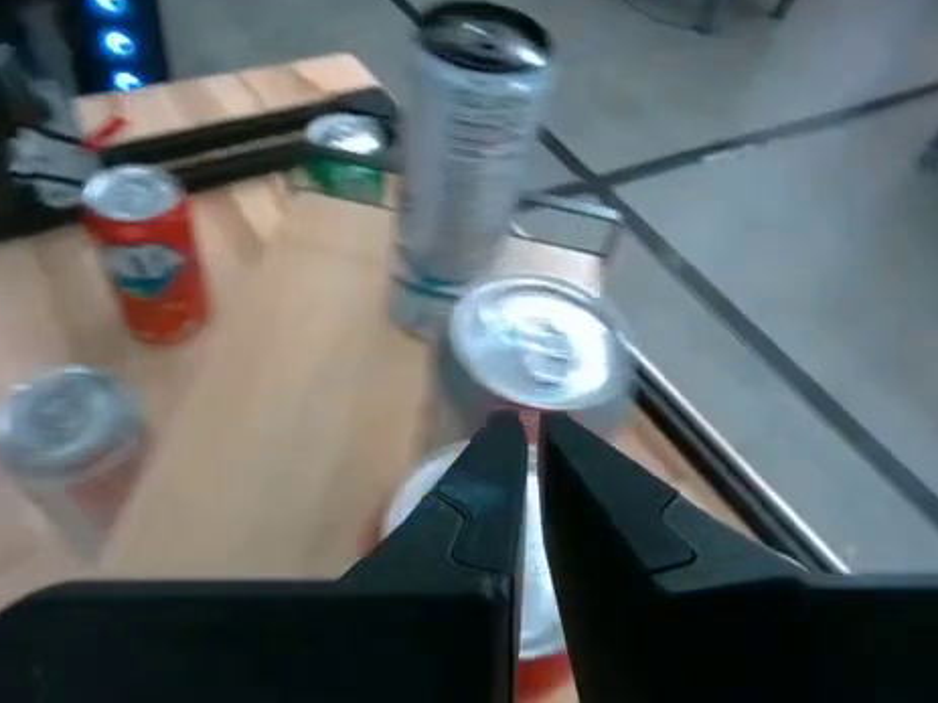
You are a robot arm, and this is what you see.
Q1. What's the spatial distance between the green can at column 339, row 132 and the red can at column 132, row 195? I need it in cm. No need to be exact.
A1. 15 cm.

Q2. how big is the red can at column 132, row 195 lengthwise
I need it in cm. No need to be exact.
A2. 13 cm.

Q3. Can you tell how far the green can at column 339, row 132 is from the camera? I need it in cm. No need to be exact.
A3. 49 cm.

